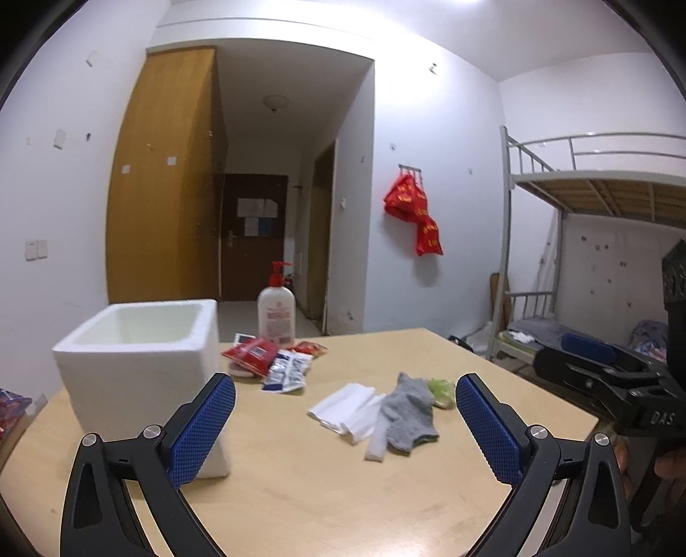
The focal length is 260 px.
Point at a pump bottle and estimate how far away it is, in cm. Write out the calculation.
Position in the image: (277, 315)
Endpoints: (257, 304), (295, 304)
Apparent span = 295 - 257 = 38 px
True span ~ 8.3 cm
Depth = focal length * true span / apparent span = 260 * 8.3 / 38 = 56.8 cm
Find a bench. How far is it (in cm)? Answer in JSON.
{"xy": [300, 484], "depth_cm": 23.0}
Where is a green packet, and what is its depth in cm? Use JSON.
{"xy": [442, 391], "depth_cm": 38.9}
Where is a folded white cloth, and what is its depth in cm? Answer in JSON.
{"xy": [347, 407], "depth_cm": 37.4}
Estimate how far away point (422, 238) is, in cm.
182.7
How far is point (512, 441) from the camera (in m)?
0.06
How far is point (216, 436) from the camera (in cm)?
8.4
